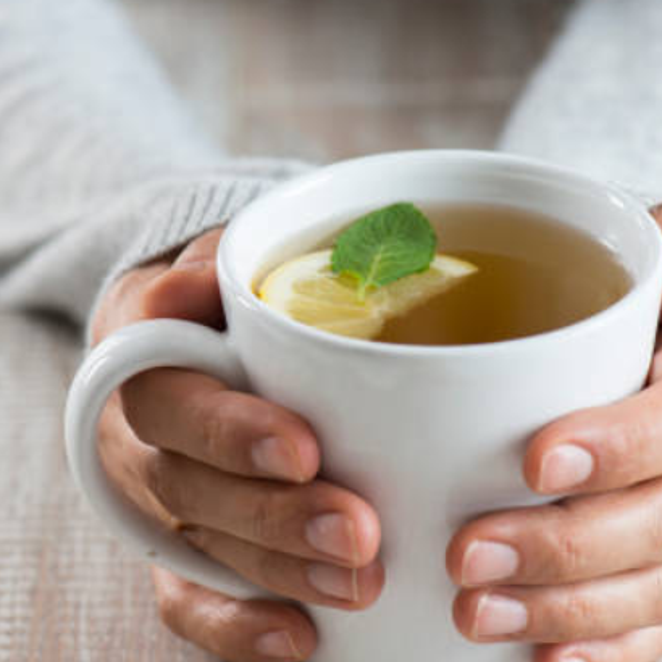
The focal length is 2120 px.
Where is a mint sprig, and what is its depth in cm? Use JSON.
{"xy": [385, 246], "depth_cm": 46.1}
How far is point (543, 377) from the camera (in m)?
0.419
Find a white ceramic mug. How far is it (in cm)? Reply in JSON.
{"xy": [399, 422], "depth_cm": 42.4}
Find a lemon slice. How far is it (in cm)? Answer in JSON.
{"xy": [341, 297], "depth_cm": 45.8}
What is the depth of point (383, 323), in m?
0.455
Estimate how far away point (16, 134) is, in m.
0.659
